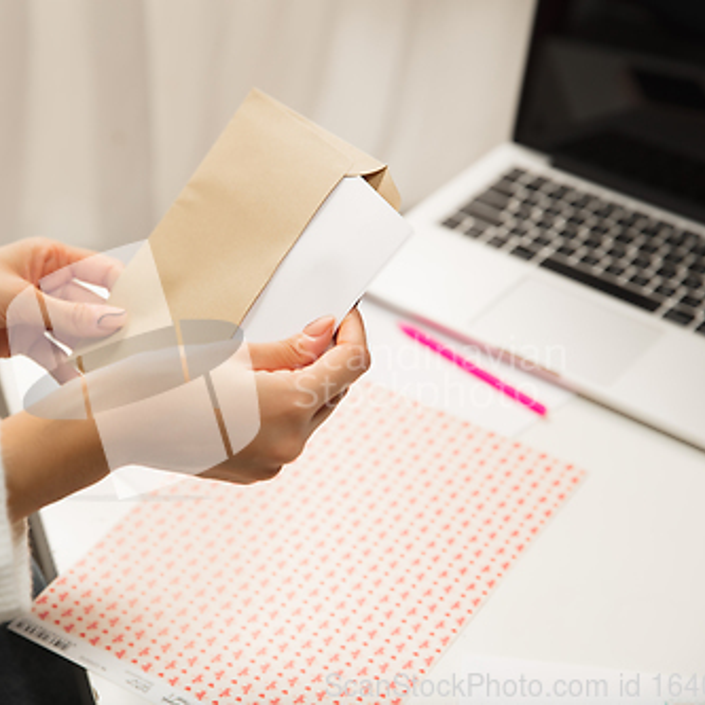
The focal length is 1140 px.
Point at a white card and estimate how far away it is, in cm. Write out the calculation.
Location: (329, 263)
Endpoints: (255, 341), (386, 202)
Apparent size = sqrt((386 - 255)^2 + (341 - 202)^2) = 191 px
Actual size: about 10.2 cm
Depth = focal length * actual size / apparent size = 1140 * 10.2 / 191 = 60.9 cm
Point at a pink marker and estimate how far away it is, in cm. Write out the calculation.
Location: (473, 369)
Endpoints: (401, 324), (545, 413)
Apparent size = sqrt((545 - 401)^2 + (413 - 324)^2) = 169 px
Actual size: about 11.9 cm
Depth = focal length * actual size / apparent size = 1140 * 11.9 / 169 = 80.3 cm
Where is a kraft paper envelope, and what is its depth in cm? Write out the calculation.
Location: (233, 223)
Endpoints: (81, 367), (331, 134)
Apparent size = sqrt((331 - 81)^2 + (367 - 134)^2) = 342 px
Actual size: about 19.0 cm
Depth = focal length * actual size / apparent size = 1140 * 19.0 / 342 = 63.3 cm
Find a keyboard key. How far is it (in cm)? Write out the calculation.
Location: (602, 284)
Endpoints: (543, 261), (657, 308)
Apparent size = sqrt((657 - 543)^2 + (308 - 261)^2) = 123 px
Actual size: about 8.9 cm
Depth = focal length * actual size / apparent size = 1140 * 8.9 / 123 = 82.5 cm
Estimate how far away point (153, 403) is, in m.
0.584
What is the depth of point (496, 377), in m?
0.778
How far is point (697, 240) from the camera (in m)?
0.858
